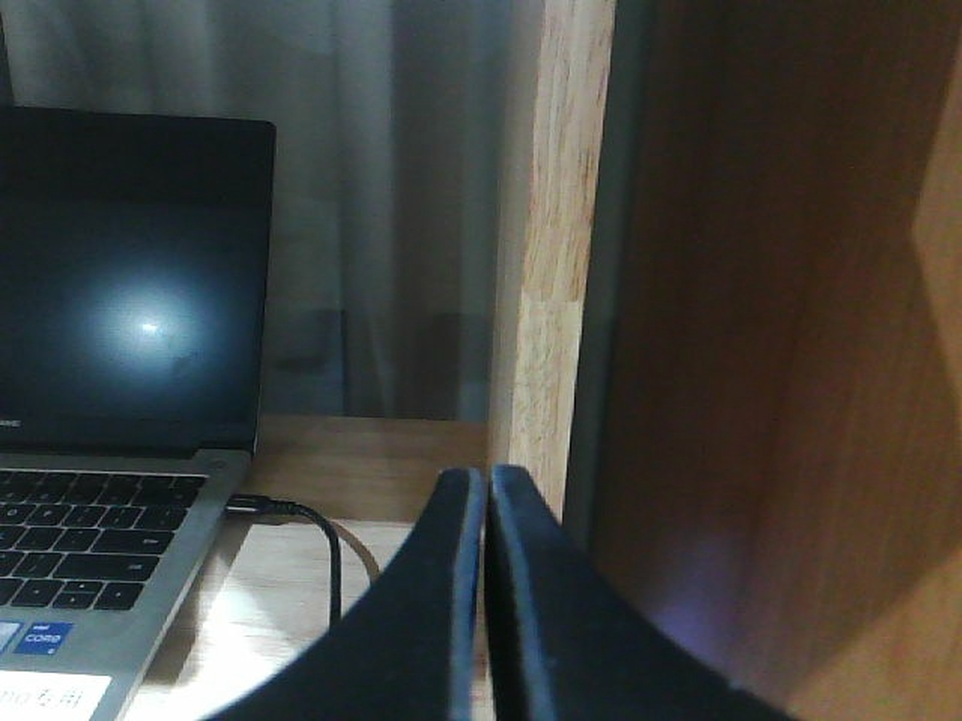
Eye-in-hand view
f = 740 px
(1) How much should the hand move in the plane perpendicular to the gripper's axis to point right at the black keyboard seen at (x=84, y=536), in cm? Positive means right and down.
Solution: [-20.3, +16.9]
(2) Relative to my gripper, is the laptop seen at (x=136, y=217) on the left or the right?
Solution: left
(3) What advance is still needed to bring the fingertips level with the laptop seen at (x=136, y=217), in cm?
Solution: 38.0
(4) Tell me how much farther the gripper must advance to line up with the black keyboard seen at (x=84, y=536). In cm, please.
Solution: 23.0
